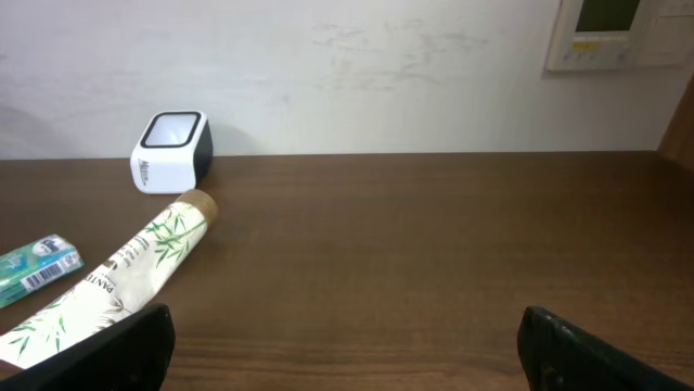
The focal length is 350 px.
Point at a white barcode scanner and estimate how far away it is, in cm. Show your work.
Location: (171, 153)
Opposite edges: (132, 152), (211, 152)
Size in pixels = 211 - 132 = 79 px
Real size ~ 11.5 cm
Distance = focal length * real size / size in pixels = 350 * 11.5 / 79 = 50.9 cm
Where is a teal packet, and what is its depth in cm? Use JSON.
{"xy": [41, 261], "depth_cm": 34.3}
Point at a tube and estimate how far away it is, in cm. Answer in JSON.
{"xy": [124, 282], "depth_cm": 29.8}
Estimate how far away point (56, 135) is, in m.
0.62
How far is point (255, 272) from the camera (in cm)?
36.5
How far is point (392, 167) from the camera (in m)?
0.58
